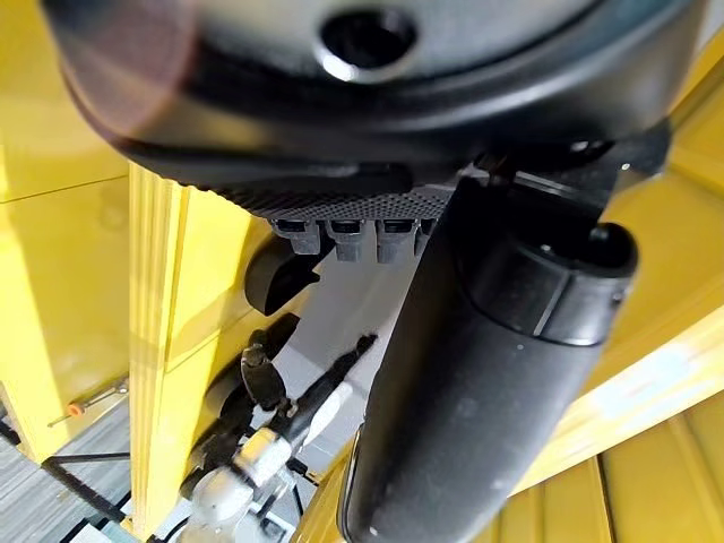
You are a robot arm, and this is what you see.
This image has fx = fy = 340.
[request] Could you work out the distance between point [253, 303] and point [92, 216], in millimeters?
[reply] 356
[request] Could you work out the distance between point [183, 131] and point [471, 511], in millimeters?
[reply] 104
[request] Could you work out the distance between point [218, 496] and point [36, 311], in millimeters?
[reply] 545
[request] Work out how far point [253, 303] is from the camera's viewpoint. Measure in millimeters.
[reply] 509
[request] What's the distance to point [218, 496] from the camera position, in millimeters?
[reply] 358
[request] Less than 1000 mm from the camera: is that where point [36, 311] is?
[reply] Yes.
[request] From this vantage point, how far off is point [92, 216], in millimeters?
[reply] 597
